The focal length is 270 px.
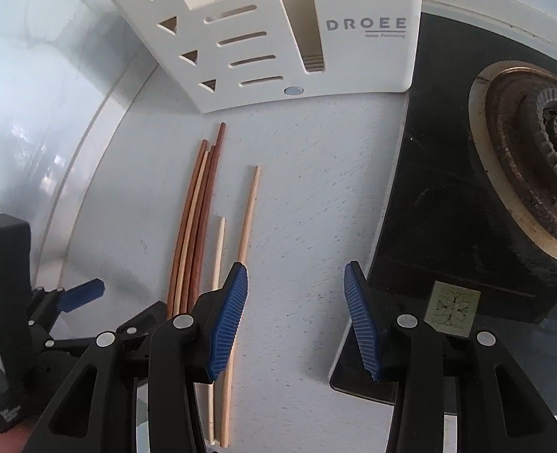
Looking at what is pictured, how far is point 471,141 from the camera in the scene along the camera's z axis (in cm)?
16.7

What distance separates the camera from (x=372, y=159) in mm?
199

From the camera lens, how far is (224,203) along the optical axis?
0.226 metres

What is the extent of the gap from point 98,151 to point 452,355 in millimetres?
394

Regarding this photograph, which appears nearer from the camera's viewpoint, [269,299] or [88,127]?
[269,299]

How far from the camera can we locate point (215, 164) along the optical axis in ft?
0.775

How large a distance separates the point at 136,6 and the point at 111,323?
0.280 meters

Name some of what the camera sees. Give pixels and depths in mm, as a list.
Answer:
- cream slotted utensil holder (301, 36): 173 mm

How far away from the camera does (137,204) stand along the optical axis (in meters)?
0.258

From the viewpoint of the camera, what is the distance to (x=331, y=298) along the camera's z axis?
0.598 ft

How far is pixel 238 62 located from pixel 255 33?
33 millimetres

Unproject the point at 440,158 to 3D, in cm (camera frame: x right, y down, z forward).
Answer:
(12.1, -5.0, 17.5)

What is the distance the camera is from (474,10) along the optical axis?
0.197 meters

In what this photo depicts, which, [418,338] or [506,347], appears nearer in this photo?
[418,338]

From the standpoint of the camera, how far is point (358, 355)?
162mm

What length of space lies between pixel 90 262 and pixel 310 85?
0.299m

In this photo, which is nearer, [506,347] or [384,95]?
[506,347]

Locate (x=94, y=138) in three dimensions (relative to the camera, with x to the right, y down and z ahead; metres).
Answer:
(-0.241, -0.107, 0.282)
